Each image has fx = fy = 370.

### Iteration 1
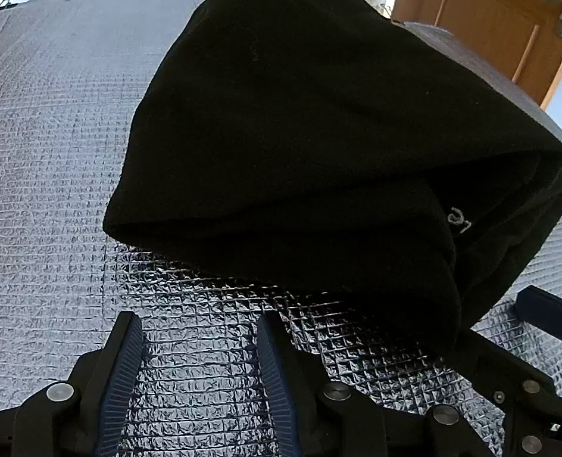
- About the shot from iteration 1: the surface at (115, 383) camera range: 8.1 centimetres

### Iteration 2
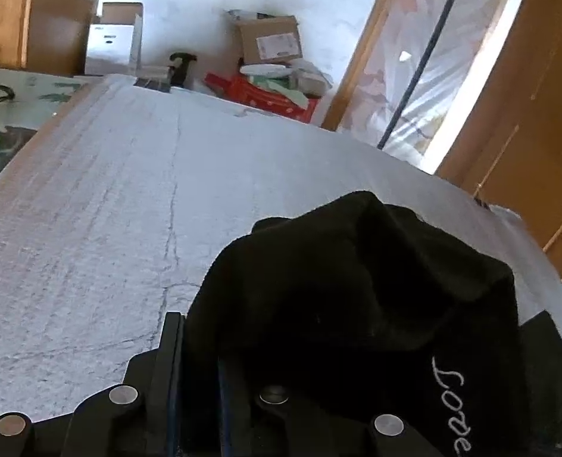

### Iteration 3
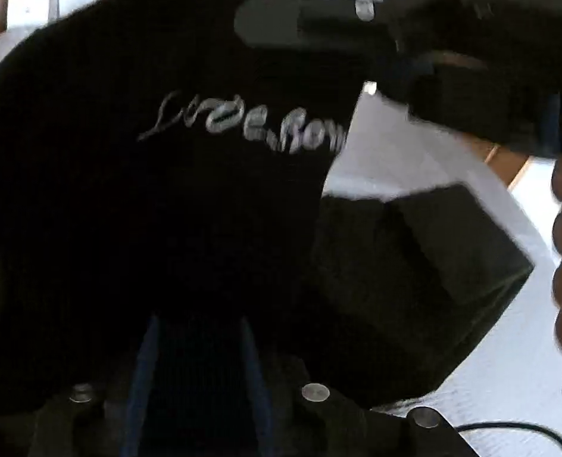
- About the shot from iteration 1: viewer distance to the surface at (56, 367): 10.5 centimetres
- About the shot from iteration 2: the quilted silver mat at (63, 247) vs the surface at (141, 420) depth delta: 14.4 centimetres

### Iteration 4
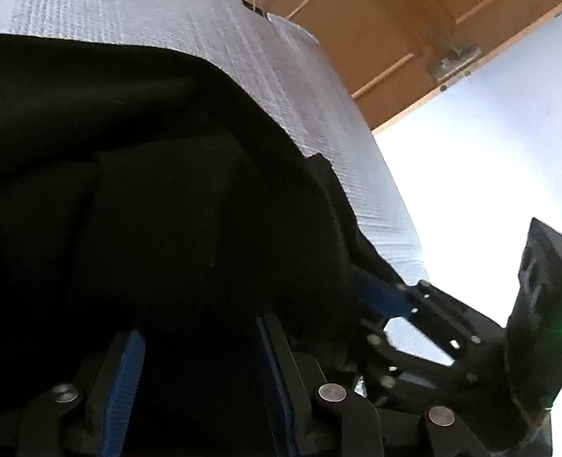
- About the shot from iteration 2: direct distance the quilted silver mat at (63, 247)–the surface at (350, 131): 180.2 centimetres

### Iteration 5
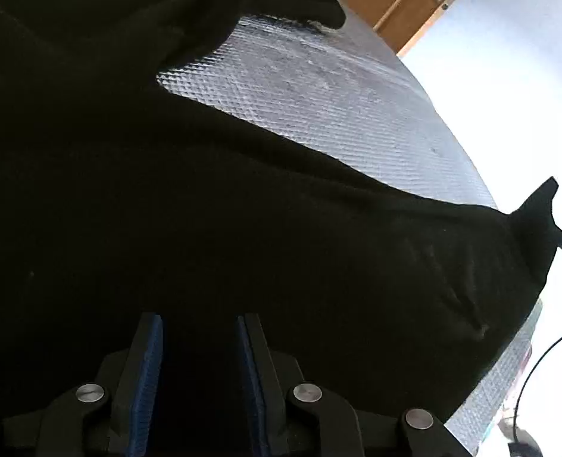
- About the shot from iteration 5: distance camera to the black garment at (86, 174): 13.4 centimetres
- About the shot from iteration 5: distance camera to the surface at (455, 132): 132.7 centimetres
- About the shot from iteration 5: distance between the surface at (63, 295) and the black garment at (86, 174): 5.3 centimetres
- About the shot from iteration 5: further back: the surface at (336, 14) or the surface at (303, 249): the surface at (336, 14)
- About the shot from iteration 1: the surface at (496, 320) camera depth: 16.4 centimetres
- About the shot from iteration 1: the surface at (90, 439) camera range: 6.0 centimetres
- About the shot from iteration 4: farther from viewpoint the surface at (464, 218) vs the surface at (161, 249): the surface at (464, 218)
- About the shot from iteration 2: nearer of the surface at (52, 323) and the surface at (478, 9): the surface at (52, 323)
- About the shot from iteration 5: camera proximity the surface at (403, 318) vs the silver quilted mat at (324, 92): the surface at (403, 318)
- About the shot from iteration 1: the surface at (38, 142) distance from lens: 17.3 centimetres
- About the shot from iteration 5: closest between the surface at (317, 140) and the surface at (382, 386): the surface at (382, 386)
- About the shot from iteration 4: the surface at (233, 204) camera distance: 14.7 centimetres
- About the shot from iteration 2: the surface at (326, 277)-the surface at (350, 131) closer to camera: the surface at (326, 277)
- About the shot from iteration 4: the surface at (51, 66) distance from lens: 12.1 centimetres
